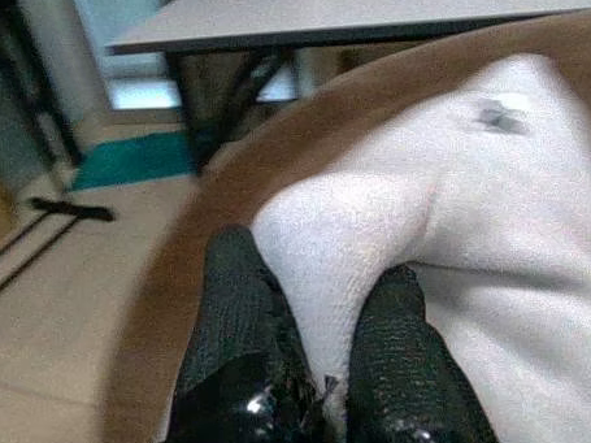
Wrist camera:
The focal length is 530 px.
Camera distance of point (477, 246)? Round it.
4 in.
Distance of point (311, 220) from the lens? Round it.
3 in.
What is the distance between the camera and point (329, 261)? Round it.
3 in.
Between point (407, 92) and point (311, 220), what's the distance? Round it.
16 in.
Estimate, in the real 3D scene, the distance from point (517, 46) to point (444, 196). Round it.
16 in.
